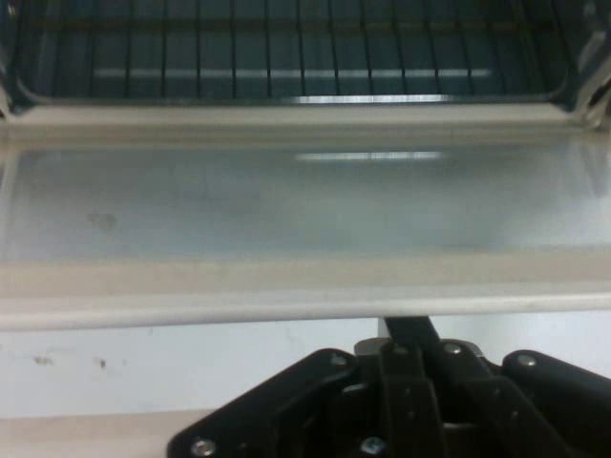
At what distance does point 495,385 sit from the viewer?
114mm

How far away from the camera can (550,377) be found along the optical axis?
12.6 centimetres

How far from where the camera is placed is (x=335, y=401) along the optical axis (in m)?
0.126

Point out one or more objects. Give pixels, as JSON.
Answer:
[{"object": "door glass", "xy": [305, 200]}]

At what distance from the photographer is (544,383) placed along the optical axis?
0.127 meters

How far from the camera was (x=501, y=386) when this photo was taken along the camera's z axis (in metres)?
0.114
